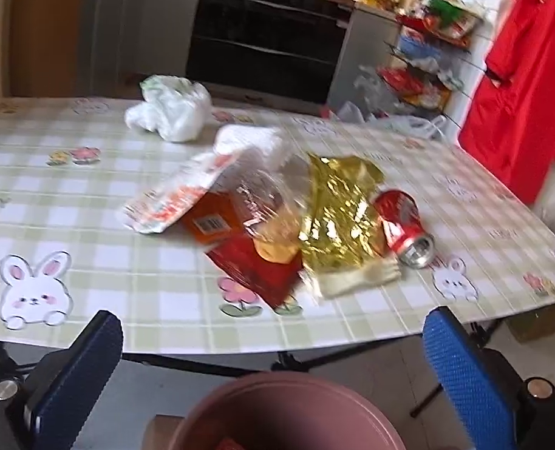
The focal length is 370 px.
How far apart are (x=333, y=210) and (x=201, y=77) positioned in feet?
6.606

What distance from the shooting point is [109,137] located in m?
0.540

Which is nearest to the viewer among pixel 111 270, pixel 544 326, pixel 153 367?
pixel 111 270

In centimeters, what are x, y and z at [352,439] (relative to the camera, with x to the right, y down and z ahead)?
(9.6, 27.6, 41.5)

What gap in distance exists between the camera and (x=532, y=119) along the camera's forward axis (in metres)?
0.836

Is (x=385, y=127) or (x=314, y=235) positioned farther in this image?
(x=385, y=127)

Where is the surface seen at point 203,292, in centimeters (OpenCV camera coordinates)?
(-7.0, 6.3, 34.4)

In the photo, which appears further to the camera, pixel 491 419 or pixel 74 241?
pixel 74 241

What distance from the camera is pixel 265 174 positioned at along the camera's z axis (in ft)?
1.445

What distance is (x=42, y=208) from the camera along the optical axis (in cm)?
37.1

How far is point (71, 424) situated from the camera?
72 mm

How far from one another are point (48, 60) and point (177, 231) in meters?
0.785

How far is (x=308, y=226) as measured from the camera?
1.292 feet

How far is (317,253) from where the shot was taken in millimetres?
393

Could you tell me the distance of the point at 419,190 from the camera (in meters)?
0.643

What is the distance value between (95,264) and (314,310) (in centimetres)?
21.8

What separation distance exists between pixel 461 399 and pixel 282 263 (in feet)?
0.988

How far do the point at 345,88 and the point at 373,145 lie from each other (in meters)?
1.560

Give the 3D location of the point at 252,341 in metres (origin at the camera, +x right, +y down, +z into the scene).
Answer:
(-0.021, 0.101, 0.311)

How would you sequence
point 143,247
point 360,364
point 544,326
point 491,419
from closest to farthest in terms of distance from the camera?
point 491,419
point 143,247
point 360,364
point 544,326

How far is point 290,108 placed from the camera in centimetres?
228.0

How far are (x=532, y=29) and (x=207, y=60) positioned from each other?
70.65 inches

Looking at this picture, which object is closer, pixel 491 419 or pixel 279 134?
pixel 491 419
